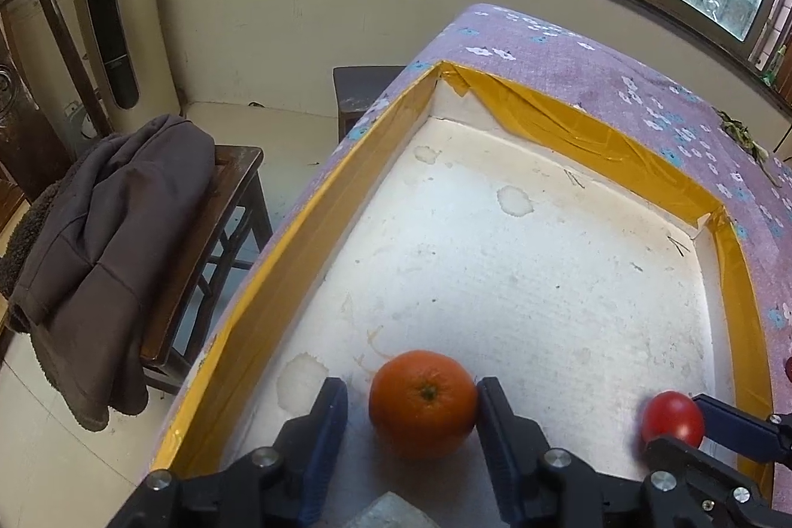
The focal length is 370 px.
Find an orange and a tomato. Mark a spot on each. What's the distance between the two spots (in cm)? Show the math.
Orange: pixel (422, 403), depth ≈ 10.3 cm
Tomato: pixel (670, 418), depth ≈ 11.7 cm
Offset across the image ≈ 10.6 cm
Depth offset = 11.7 − 10.3 = 1.4 cm
Distance = √(offset across the image² + depth offset²) = √(10.6² + 1.4²) = 10.7 cm
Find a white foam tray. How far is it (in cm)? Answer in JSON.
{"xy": [534, 237], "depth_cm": 18.4}
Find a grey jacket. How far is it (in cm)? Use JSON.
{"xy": [97, 251], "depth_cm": 37.0}
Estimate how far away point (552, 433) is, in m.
0.13
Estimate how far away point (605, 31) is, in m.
0.85
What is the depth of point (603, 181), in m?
0.22
